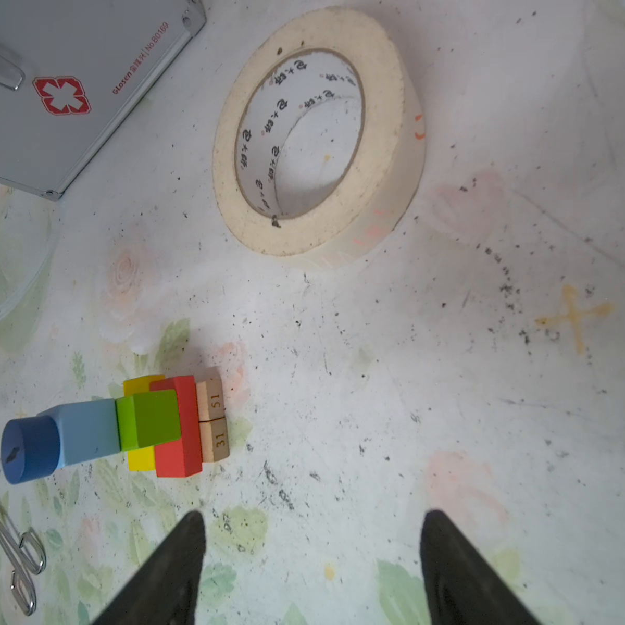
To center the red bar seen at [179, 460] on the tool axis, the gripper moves 8.3 centimeters left and 8.1 centimeters down.
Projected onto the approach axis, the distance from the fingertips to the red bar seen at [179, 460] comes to 10.4 centimeters.
